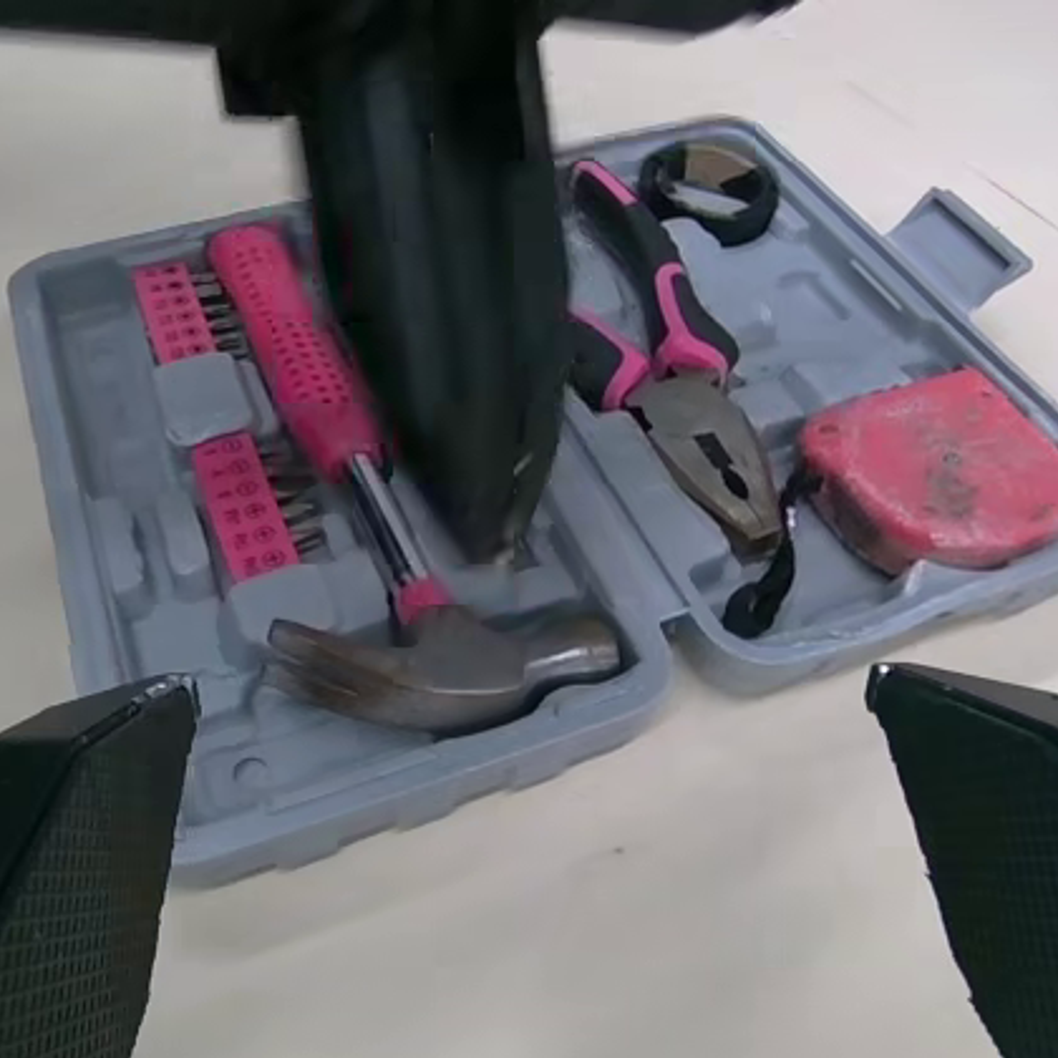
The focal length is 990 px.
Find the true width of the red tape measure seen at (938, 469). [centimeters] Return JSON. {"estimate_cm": 6.1}
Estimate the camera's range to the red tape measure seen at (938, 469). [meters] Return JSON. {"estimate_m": 0.240}
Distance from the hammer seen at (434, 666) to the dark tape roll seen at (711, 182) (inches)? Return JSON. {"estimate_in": 8.8}
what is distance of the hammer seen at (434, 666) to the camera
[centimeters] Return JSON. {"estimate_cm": 21.0}
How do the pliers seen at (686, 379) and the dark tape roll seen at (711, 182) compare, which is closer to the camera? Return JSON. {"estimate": "pliers"}
